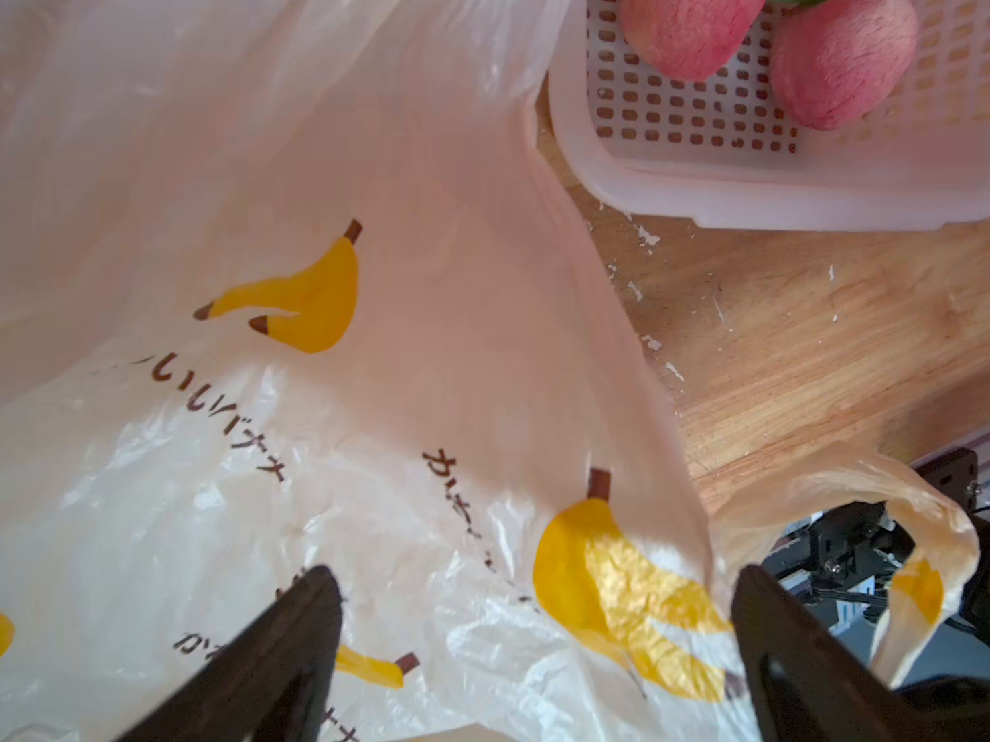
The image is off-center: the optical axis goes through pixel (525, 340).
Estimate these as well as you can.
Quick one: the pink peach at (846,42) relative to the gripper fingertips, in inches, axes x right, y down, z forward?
(6.4, -7.6, 5.5)
